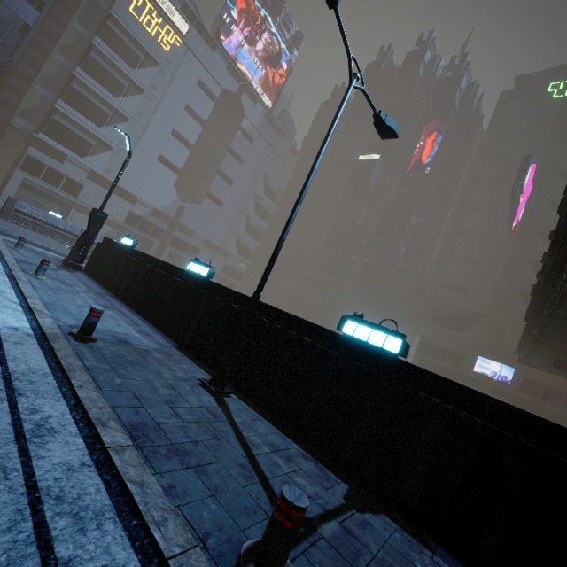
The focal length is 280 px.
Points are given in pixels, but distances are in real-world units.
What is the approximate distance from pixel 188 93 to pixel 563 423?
8586 centimetres

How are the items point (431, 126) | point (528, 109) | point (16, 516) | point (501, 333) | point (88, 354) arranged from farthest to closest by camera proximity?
point (431, 126)
point (528, 109)
point (501, 333)
point (88, 354)
point (16, 516)

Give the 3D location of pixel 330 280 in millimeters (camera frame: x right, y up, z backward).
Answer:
(11630, 761, -69562)

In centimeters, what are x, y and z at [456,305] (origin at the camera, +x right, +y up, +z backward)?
(3356, -421, -5494)

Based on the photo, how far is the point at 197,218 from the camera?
64938mm

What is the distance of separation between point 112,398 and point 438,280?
2663 inches

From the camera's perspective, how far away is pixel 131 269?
36.4 feet

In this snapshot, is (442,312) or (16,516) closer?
(16,516)

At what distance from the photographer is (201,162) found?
72.1 metres

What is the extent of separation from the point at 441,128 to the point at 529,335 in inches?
2575

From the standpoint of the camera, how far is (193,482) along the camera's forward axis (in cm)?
281

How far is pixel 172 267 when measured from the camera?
974 centimetres

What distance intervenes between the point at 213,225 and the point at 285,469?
68994 mm

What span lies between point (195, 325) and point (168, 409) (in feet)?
12.6

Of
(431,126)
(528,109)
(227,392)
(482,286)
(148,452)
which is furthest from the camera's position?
(431,126)

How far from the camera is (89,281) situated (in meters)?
12.0

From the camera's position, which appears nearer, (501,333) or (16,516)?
(16,516)

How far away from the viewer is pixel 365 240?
71125 mm

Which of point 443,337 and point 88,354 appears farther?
point 443,337

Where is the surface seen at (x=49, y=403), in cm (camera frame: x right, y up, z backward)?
(-252, -129, -305)

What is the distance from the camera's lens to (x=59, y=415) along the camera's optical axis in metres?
2.95

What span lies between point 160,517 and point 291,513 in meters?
1.04

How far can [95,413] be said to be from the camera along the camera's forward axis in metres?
3.18
